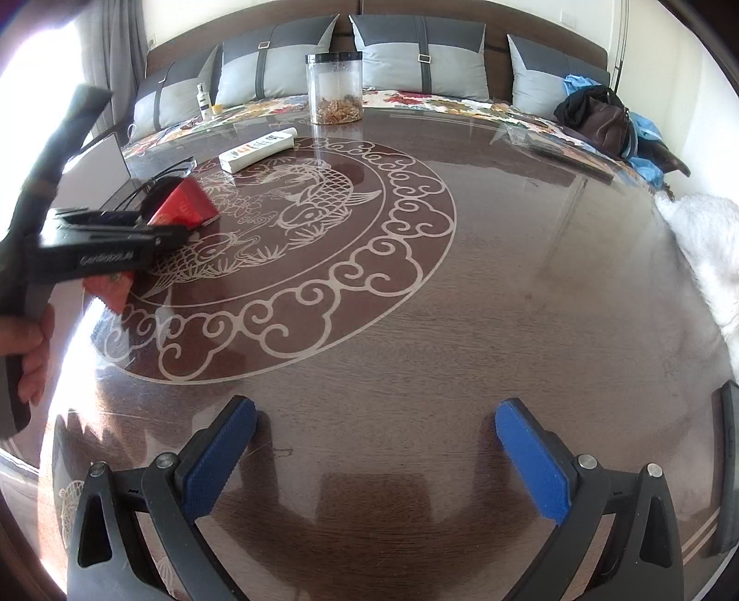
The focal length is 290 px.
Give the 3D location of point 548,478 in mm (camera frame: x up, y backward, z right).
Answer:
(-47, -61, 50)

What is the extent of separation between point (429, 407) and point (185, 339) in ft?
0.435

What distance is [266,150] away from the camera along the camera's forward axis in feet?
0.851

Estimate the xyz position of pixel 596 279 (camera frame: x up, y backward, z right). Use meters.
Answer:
(0.029, -0.163, 0.166)

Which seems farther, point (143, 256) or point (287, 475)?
point (143, 256)

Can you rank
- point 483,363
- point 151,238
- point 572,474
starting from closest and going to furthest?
point 572,474 → point 483,363 → point 151,238

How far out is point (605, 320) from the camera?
0.463ft

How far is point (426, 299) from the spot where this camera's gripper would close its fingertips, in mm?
57

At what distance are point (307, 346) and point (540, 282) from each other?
0.474ft

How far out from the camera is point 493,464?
0.099 metres

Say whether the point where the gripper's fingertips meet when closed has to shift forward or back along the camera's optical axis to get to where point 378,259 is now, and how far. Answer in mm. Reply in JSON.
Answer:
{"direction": "forward", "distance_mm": 38}

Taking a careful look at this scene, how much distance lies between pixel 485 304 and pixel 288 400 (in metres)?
0.111

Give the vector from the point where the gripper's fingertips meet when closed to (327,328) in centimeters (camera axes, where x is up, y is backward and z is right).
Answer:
(3.1, -0.9, -2.4)

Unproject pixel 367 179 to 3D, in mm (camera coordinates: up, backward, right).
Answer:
(121, -230, -6)

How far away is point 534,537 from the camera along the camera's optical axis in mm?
77

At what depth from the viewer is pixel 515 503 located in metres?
0.088

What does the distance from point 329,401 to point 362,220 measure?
0.128m

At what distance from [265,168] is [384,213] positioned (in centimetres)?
15.7

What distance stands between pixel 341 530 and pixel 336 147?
1.115 ft

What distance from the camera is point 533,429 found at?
7.9cm

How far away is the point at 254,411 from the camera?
10.8cm

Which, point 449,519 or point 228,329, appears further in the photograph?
point 228,329

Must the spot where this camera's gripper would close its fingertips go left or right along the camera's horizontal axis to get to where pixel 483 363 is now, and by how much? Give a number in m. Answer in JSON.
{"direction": "right", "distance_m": 0.051}

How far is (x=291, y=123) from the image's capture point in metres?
0.367

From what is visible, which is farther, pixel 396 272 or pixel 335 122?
pixel 335 122

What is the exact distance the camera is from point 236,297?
151 mm

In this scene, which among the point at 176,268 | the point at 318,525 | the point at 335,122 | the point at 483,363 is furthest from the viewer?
the point at 335,122
